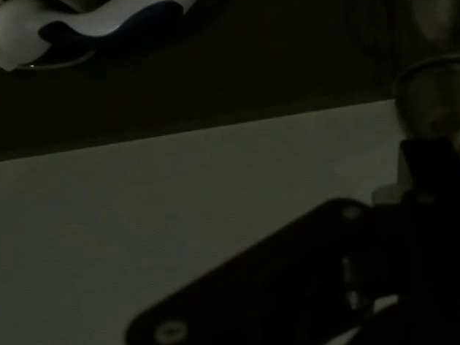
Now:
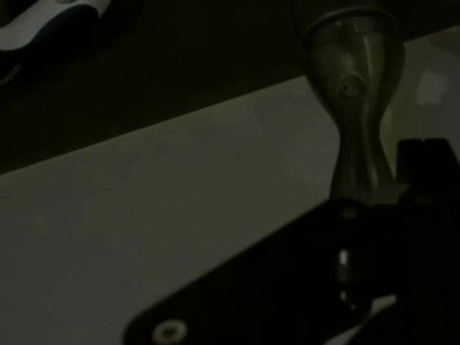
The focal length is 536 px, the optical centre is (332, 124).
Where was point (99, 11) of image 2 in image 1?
[184, 8]
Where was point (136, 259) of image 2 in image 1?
[182, 260]
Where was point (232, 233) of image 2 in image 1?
hidden
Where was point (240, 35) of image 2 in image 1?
[319, 50]
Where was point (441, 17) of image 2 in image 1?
out of view
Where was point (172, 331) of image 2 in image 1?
on the gripper
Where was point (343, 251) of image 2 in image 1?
on the gripper
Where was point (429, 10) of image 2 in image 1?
out of view
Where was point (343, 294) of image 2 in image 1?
on the gripper
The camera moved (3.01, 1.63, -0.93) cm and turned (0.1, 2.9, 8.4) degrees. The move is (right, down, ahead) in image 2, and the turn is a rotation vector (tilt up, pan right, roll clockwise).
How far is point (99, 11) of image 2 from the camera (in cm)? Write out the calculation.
Same point in image 1: (184, 8)
Lens distortion: small
With the camera's turn undone = (184, 8) rotated by (-0.1, -2.9, -8.4) degrees = (139, 32)
Shift in x = 139 − 99 = 40 px
Pixels from centre = 139 − 332 = -193 px
Depth = (focal length × move right − pixels from centre × move ahead) / shift = (536 × 3.01 − (-193) × (-0.93)) / 40 = (1613.36 − 179.49) / 40 = 1433.87 / 40 = 35.8 cm
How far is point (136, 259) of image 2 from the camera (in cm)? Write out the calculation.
Same point in image 1: (182, 260)
Lens distortion: small
With the camera's turn undone = (182, 260) rotated by (-0.1, -2.9, -8.4) degrees = (174, 286)
Shift in x = 174 − 136 = 38 px
Pixels from centre = 174 − 332 = -158 px
Depth = (focal length × move right − pixels from centre × move ahead) / shift = (536 × 3.01 − (-158) × (-0.93)) / 38 = (1613.36 − 146.94) / 38 = 1466.42 / 38 = 38.6 cm
